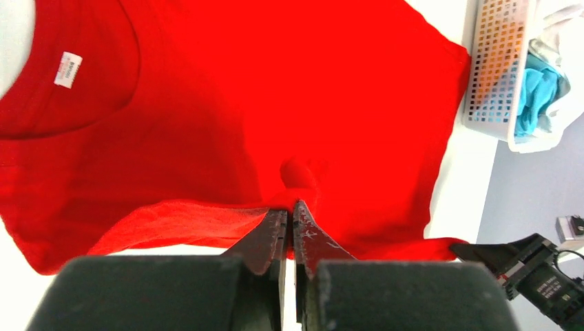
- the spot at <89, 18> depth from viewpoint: 24.6 centimeters
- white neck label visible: YES
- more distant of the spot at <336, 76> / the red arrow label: Not in view
